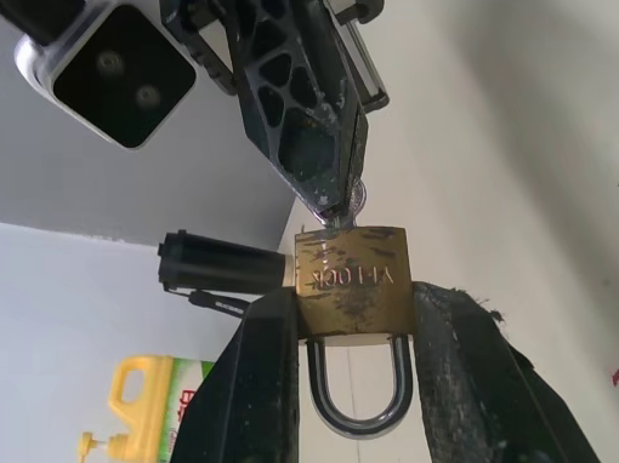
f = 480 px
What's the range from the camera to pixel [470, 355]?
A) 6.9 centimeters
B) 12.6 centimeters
A) 6.9 centimeters
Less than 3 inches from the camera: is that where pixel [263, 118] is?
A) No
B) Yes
A) No
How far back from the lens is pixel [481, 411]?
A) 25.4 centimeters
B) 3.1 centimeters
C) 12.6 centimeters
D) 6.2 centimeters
D) 6.2 centimeters
